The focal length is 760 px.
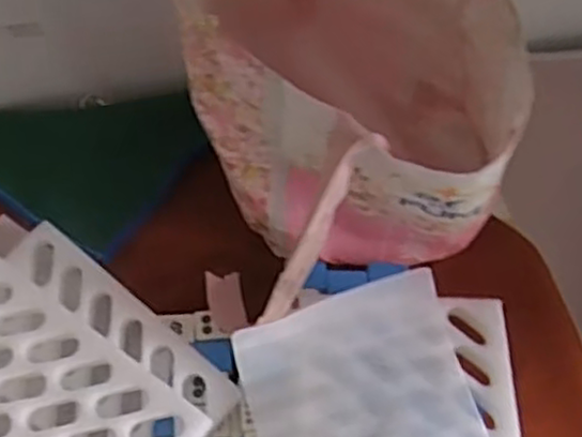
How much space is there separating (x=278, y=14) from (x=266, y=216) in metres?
0.191

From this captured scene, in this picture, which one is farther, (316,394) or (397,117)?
(397,117)

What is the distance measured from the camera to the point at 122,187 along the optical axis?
2.776ft

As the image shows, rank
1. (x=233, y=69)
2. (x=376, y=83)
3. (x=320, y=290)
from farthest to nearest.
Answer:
(x=376, y=83) → (x=320, y=290) → (x=233, y=69)

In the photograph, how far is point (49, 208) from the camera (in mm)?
845

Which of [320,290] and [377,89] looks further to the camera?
[377,89]

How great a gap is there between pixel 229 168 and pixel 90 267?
0.165 metres

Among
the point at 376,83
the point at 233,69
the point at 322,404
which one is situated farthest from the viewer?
the point at 376,83

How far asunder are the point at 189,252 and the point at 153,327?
0.139 m

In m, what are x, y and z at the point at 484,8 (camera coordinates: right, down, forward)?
(0.147, -0.159, 0.590)

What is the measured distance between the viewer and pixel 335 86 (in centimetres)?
83.3

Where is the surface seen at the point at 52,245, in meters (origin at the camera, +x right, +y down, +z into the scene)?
(-0.236, 0.028, 0.749)

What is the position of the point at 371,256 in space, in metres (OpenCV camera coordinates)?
(0.084, 0.040, 0.789)

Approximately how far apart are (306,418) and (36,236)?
0.326m

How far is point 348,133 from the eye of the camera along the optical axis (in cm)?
53.0

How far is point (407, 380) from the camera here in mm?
686

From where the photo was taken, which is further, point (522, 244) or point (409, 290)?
point (522, 244)

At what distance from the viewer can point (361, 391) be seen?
676mm

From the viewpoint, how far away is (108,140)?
0.846m

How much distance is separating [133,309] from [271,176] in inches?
7.19

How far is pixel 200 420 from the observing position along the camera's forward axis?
25.96 inches

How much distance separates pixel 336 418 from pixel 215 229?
0.267m

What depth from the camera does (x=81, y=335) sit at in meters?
0.681
